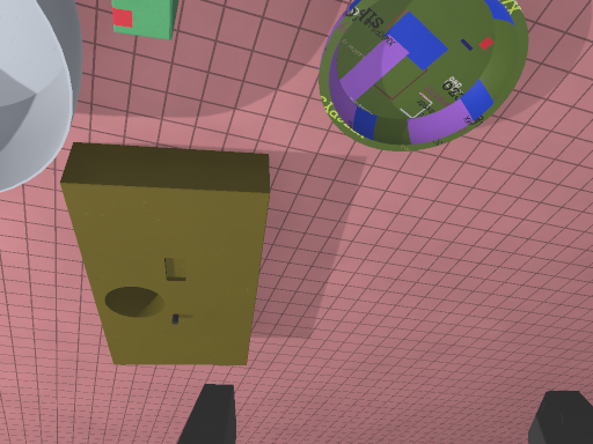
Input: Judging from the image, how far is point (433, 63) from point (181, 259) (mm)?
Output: 194
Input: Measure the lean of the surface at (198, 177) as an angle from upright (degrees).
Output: 0
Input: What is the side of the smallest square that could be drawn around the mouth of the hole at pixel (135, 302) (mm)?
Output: 41
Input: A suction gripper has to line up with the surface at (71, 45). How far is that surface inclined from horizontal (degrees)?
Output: 88
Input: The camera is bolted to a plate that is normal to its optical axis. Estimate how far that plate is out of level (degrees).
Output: 50
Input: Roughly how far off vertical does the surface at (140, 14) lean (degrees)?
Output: 90
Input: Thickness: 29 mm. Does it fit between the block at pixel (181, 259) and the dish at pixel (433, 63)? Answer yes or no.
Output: yes
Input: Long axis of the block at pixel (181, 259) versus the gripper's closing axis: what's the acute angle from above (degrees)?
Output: 84
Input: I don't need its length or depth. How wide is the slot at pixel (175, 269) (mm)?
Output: 13
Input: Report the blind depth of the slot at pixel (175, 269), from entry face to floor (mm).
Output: 3
